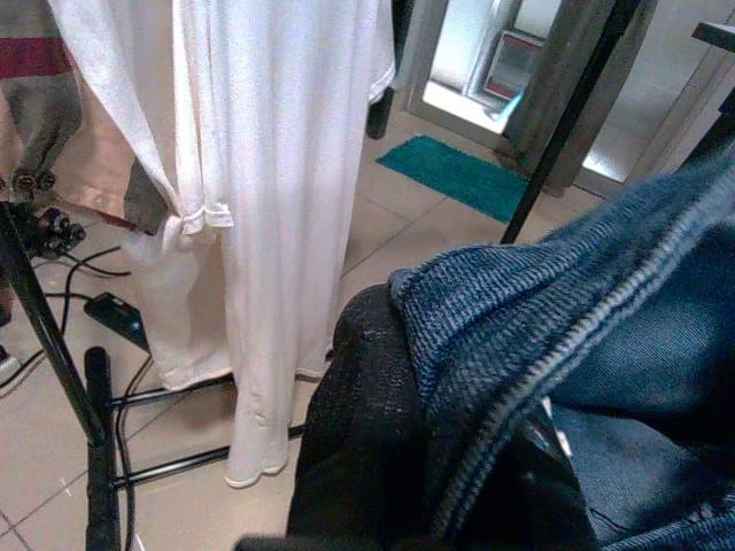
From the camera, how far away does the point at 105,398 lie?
0.762 m

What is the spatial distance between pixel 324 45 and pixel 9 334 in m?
0.788

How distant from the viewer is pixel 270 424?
625 mm

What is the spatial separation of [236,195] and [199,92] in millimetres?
91

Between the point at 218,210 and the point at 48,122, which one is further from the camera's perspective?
the point at 218,210

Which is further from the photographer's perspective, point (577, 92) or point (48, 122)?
point (577, 92)

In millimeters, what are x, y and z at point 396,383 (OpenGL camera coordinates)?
(3, -14, -61)

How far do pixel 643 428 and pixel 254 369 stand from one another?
48.1cm

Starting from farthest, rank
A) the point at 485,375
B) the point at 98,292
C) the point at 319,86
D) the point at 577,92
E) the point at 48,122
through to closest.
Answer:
the point at 98,292 → the point at 577,92 → the point at 319,86 → the point at 48,122 → the point at 485,375

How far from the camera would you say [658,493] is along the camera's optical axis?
0.346ft

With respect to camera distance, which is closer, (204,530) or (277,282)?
(277,282)

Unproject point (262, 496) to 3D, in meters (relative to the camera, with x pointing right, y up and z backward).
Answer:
(-0.171, -0.349, -0.732)

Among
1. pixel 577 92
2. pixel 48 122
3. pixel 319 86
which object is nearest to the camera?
pixel 48 122

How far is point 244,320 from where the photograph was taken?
0.494 metres

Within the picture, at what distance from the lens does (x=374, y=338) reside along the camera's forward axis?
6.9cm

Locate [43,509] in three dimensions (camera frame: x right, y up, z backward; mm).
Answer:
(-467, -333, -661)

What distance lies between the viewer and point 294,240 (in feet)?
1.726

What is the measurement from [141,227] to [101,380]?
1.843 feet

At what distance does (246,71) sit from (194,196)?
0.102m

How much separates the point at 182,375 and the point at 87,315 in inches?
18.17

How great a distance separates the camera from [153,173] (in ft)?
1.077

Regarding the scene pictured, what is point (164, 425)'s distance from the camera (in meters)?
0.783

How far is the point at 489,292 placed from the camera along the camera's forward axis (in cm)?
6.5
